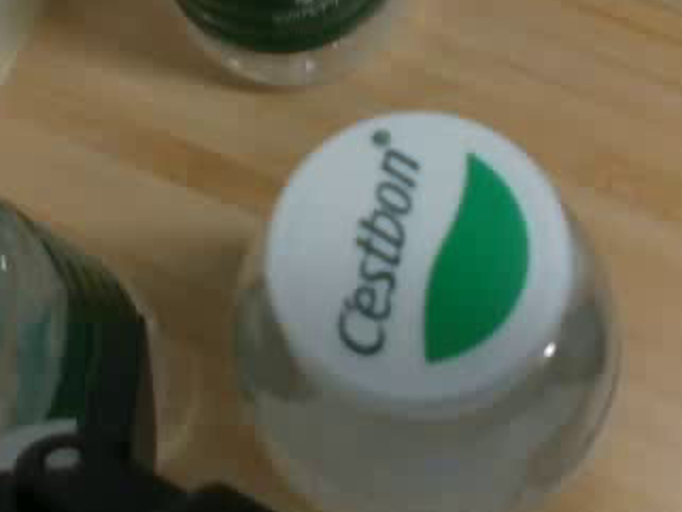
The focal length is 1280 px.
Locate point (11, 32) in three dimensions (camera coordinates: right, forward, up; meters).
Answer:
(-0.088, 0.338, 0.060)

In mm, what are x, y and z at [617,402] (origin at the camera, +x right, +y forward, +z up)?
(65, 317, -35)

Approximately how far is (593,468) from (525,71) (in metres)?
0.100

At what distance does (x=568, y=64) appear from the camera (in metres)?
0.332

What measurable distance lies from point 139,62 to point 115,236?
4.8 cm

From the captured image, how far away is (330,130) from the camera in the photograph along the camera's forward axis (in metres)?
0.334

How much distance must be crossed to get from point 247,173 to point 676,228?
0.350ft

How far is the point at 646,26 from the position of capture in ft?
1.090

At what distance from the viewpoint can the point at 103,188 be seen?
0.334m

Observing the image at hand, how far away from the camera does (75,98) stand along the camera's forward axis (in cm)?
33.9

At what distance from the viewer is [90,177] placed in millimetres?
335

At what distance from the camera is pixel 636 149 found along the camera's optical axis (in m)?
0.327

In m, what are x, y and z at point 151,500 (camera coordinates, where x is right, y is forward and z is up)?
(-0.019, 0.127, -0.024)

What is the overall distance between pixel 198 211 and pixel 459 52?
0.079 meters

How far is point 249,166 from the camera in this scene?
0.333m

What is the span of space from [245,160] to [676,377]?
0.118m

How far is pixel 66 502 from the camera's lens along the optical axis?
12.8cm

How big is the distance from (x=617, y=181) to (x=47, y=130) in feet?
0.484
